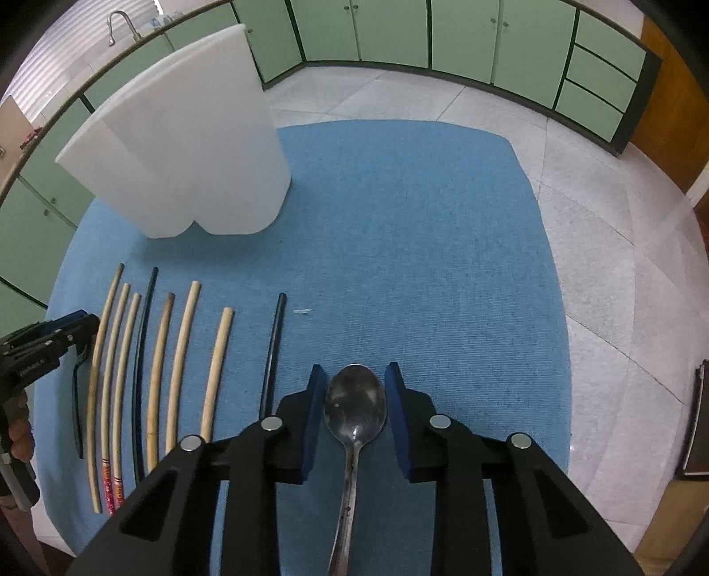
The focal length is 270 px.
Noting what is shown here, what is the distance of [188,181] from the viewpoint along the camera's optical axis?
11.2 centimetres

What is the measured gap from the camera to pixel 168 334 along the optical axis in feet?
0.49

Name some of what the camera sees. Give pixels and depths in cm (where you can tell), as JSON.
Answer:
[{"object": "metal spoon", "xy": [355, 406], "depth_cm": 11.3}, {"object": "tiled floor", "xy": [621, 275]}]

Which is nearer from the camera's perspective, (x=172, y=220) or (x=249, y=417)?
(x=249, y=417)

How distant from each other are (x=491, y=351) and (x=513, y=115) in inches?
56.85

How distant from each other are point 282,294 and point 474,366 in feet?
0.35

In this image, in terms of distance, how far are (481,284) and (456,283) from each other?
0.01 m

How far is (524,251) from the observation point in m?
0.14

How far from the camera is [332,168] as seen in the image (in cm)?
18.2

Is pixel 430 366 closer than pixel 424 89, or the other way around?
pixel 430 366

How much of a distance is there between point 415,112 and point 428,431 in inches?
51.09

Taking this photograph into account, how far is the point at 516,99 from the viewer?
966 mm

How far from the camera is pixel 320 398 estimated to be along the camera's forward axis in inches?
4.05

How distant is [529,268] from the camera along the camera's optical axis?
0.14 meters

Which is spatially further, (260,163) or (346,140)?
(346,140)

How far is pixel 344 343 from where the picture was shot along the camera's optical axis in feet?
0.44

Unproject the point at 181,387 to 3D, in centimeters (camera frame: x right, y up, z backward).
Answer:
(-10.5, -5.1, -13.4)

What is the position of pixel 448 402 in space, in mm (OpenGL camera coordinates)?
(44, -47, -116)
